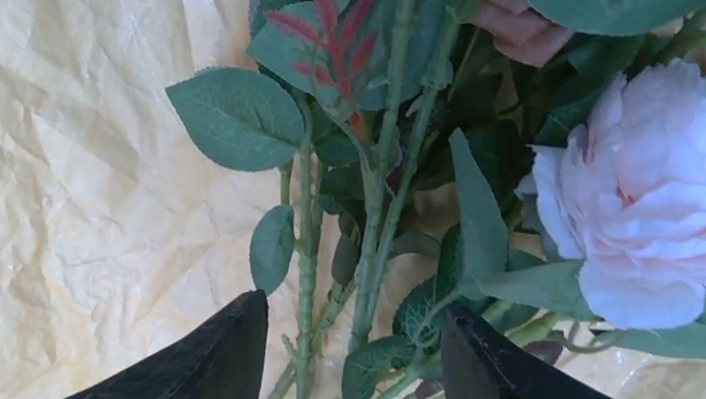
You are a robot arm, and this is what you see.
the surface at x=290, y=102 depth (from camera):
19 cm
depth at the surface at x=517, y=323:
18 cm
camera depth of the surface at x=145, y=55:
22 cm
